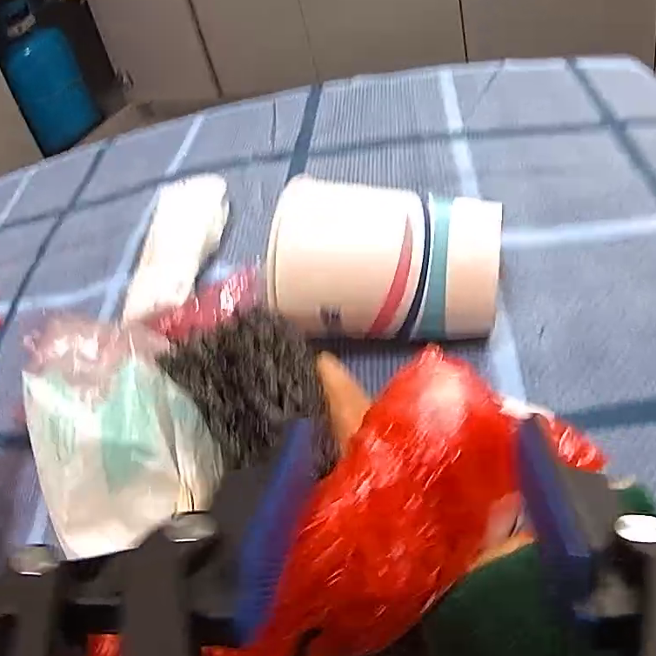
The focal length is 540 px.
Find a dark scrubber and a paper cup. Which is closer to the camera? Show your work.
Dark scrubber: at (251, 372), depth: about 14.7 cm
Paper cup: at (371, 262), depth: about 19.7 cm
Comparison: 14.7 < 19.7
Closer: dark scrubber
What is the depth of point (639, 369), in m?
0.202
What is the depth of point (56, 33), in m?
1.380
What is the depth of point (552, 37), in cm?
102.1
